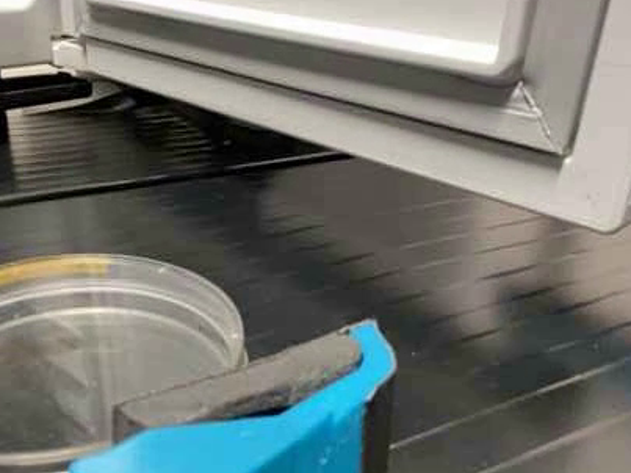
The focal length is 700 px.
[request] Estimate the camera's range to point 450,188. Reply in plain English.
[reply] The camera is 0.367 m from point 450,188.
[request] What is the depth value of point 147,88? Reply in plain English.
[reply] Looks like 0.377 m.
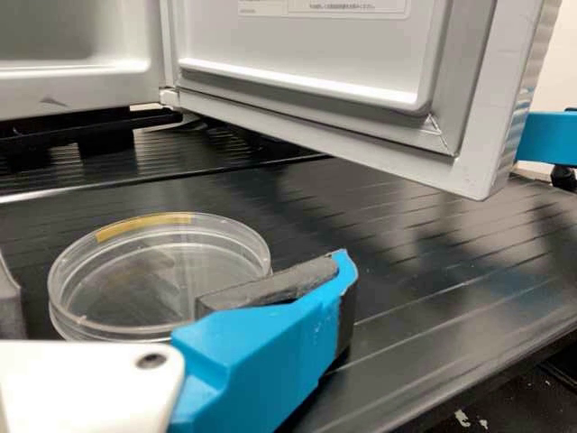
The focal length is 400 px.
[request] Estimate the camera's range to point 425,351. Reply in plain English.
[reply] The camera is 0.170 m from point 425,351.
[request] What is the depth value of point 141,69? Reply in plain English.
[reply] Looks like 0.417 m.
